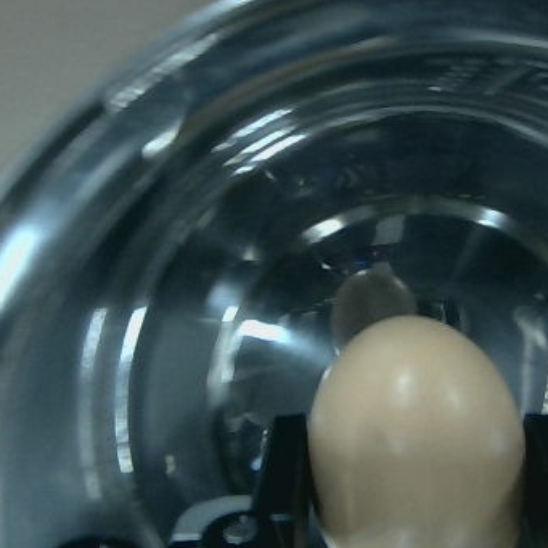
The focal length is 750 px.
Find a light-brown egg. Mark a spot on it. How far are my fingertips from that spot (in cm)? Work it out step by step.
Where the fingertips would meet: pixel (412, 461), depth: about 16.0 cm
Light-brown egg: pixel (417, 436), depth: about 13.2 cm
Forward = object depth - fingertip depth = 13.2 - 16.0 = -2.8 cm
Right of the fingertips: about -0.1 cm
Down from the fingertips: about -1.4 cm
Straight-line distance = sqrt(forward^2 + right^2 + down^2) = sqrt((-2.8)^2 + (-0.1)^2 + (-1.4)^2) = 3.1 cm
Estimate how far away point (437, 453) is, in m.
0.13
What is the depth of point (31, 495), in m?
0.17
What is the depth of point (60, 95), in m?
0.28
